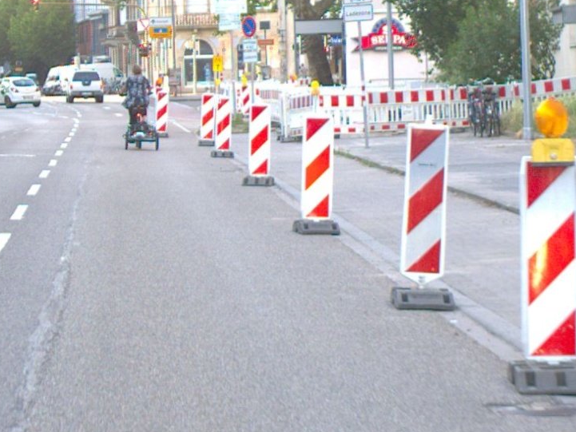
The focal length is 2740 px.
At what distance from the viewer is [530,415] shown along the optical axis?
13.2m

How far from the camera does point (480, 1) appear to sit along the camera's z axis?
255 ft

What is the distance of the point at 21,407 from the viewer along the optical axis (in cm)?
1302

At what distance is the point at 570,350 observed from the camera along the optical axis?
14231 millimetres
